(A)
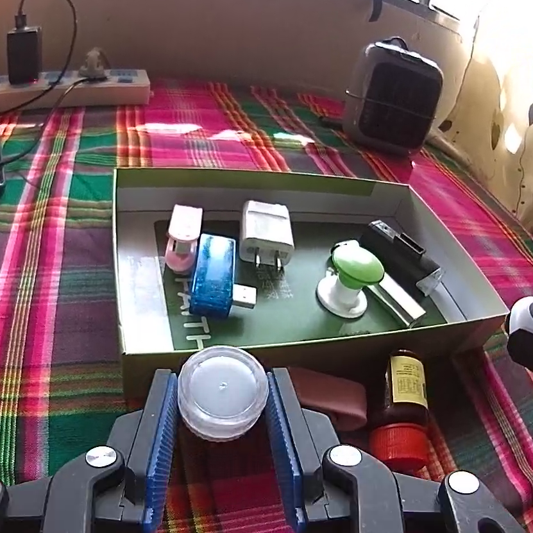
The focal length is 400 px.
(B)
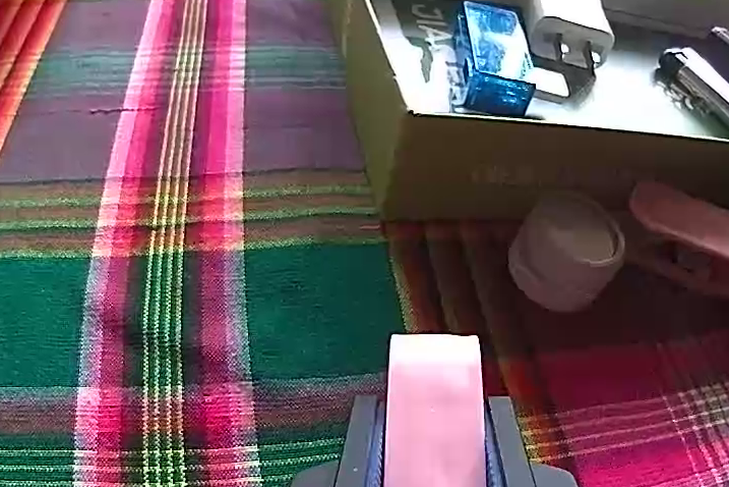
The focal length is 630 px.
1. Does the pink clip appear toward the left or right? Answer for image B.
Right
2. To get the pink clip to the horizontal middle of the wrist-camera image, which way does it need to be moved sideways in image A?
Right
